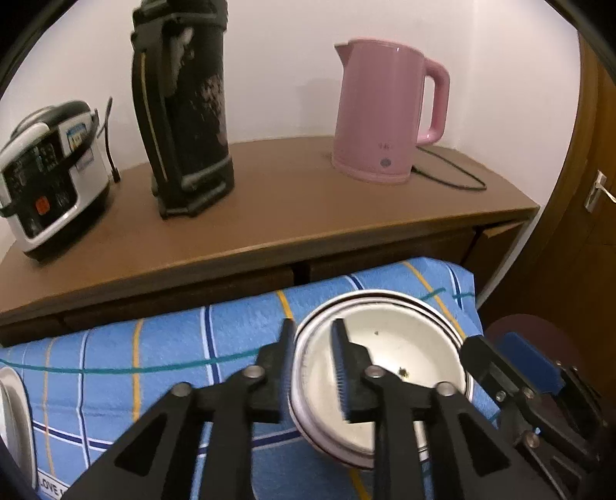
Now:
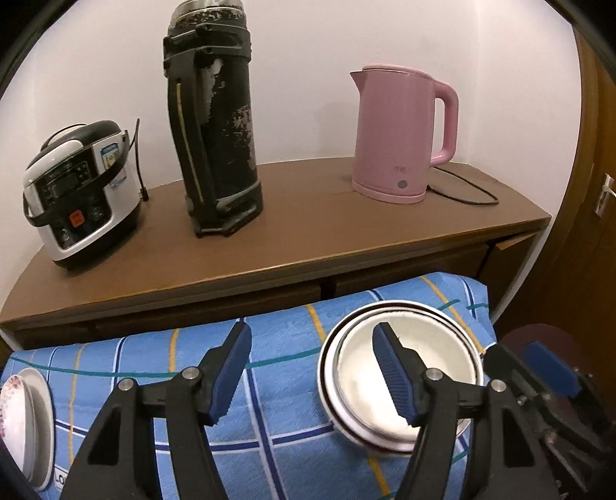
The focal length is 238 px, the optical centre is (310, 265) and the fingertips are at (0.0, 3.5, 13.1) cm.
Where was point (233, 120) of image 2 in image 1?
[201, 91]
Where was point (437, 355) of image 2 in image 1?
[419, 351]
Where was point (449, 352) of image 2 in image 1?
[434, 348]
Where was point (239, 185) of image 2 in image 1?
[206, 161]
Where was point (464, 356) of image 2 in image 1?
[451, 352]
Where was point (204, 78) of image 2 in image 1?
[172, 48]
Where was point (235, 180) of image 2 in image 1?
[202, 155]
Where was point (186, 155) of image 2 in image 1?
[149, 131]
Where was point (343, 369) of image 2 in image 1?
[312, 370]
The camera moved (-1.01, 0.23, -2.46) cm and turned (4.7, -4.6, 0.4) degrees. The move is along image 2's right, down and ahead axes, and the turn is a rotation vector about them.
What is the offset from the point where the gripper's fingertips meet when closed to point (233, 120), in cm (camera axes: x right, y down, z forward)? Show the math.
Match in image 1: (201, 91)
Lens distortion: too large to triangulate
Estimated depth ≈ 22.9 cm
Right of the camera ≈ -9.0 cm
Down from the camera ≈ -16.9 cm
Offset = (right, down, depth) − fingertips = (-9.0, -16.9, 22.9) − (0.0, 3.5, 13.1) = (-9.0, -20.4, 9.8) cm
Between the fingers? no
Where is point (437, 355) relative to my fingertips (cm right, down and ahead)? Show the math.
Match in image 1: (419, 351)
Lens distortion: too large to triangulate
Estimated depth ≈ 16.3 cm
Right of the camera ≈ 10.3 cm
Down from the camera ≈ 7.3 cm
Offset = (right, down, depth) − fingertips = (10.3, 7.3, 16.3) − (0.0, 3.5, 13.1) = (10.3, 3.8, 3.2) cm
Between the fingers? no
